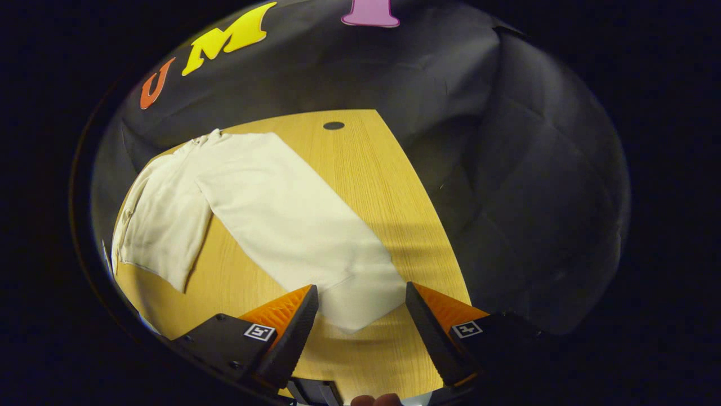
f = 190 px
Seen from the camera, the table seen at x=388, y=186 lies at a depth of 10.9 inches.
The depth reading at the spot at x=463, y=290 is 6.7 inches.
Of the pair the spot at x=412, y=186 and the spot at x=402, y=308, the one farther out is the spot at x=412, y=186.
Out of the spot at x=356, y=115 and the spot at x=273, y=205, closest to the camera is the spot at x=273, y=205.
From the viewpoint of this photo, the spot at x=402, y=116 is 20.6 inches away.
